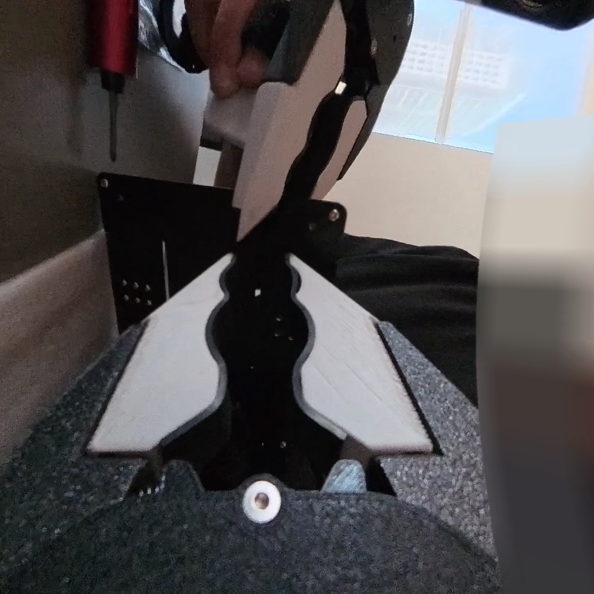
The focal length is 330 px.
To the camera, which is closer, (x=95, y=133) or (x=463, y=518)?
(x=463, y=518)

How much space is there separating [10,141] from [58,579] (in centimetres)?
13.2

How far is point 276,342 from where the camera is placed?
18.1 centimetres

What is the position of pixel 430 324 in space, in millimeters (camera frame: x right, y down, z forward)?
(124, 25, 326)

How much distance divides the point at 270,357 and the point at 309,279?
3.33 inches

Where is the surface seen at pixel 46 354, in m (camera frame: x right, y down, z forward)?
(-0.117, 0.026, 0.144)

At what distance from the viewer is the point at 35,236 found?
0.13 m

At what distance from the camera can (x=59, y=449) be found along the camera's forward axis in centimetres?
5.9

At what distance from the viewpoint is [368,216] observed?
1.63 meters

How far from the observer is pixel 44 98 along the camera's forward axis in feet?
0.39

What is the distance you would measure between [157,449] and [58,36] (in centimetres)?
15.9

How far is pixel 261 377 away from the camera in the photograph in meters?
0.19

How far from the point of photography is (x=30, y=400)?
0.14 m

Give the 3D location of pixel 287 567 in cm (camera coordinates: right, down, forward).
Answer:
(-0.2, 3.6, 4.6)

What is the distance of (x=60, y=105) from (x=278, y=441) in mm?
209

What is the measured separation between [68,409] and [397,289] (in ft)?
1.07

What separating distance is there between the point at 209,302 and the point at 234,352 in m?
0.10

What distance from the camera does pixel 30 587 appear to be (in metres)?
0.04

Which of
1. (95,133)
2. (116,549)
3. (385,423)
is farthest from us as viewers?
(95,133)

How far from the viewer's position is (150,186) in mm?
159

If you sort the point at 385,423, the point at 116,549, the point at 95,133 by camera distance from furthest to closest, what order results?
the point at 95,133 → the point at 385,423 → the point at 116,549

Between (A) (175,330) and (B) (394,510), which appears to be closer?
(B) (394,510)

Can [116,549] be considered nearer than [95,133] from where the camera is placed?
Yes
